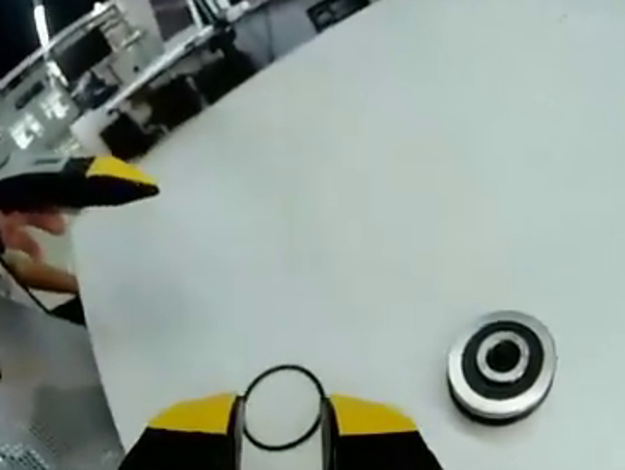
i need the depth for the wheel located at x=501, y=369 -> 11 cm or so.
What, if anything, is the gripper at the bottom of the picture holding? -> It is holding a thin black ring between its two yellow and black fingers.
Camera distance of the spot at pixel x=99, y=49? -> 276 cm from the camera.
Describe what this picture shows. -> A gripper with yellow and black fingers holds a thin black ring over a white table, with a round silver and black metal part to the right and another yellow and black tip at the left.
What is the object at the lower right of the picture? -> A round metal bearing or pulley wheel
